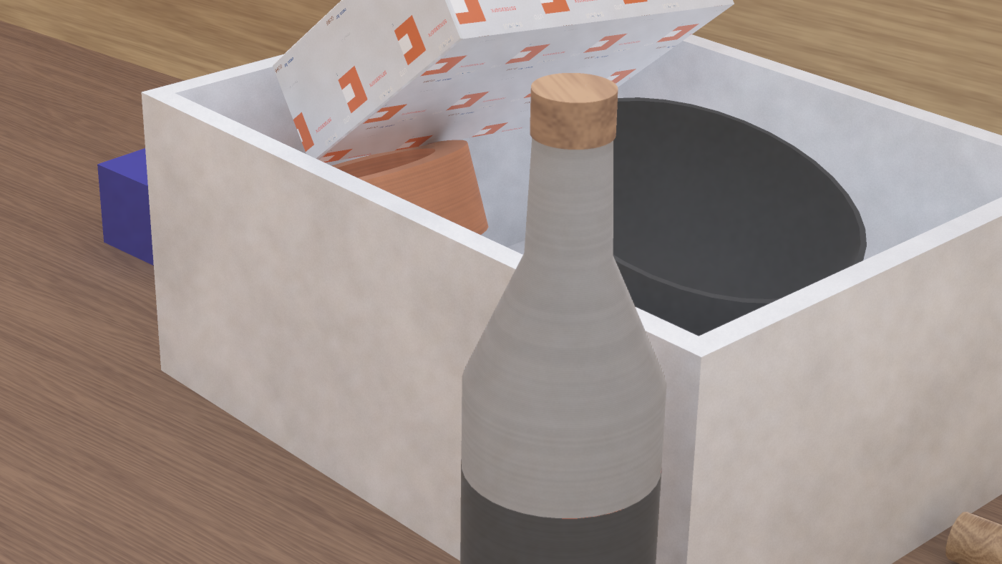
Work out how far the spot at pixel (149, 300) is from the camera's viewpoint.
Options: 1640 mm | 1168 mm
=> 1168 mm
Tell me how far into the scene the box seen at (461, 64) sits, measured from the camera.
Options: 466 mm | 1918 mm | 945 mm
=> 945 mm
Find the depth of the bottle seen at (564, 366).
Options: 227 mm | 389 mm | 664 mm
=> 664 mm
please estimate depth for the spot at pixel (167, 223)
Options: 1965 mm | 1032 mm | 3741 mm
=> 1032 mm
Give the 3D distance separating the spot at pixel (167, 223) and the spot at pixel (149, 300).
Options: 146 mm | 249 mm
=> 146 mm
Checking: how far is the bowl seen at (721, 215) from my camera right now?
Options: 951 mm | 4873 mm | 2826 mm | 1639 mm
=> 951 mm
